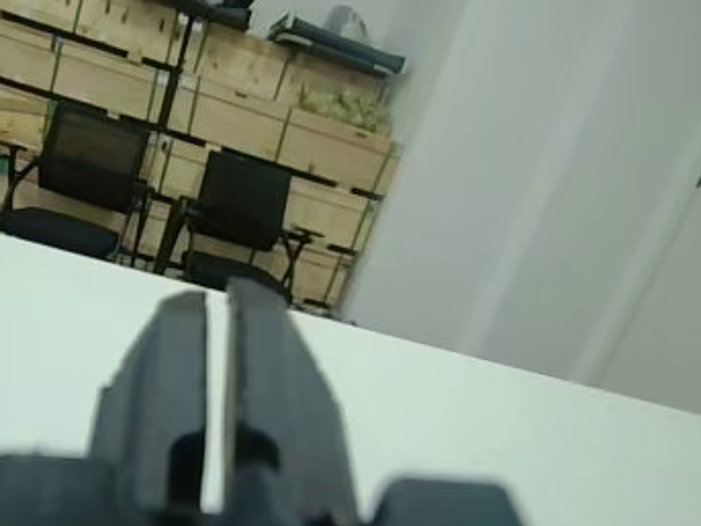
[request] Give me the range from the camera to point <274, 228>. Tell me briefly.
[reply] 9.4 feet.
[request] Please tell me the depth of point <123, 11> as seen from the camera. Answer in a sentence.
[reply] Point <123, 11> sits about 9.7 feet away.
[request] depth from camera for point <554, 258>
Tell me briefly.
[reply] 9.4 feet or so.
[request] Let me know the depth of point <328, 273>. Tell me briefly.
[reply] Close to 10.4 feet.
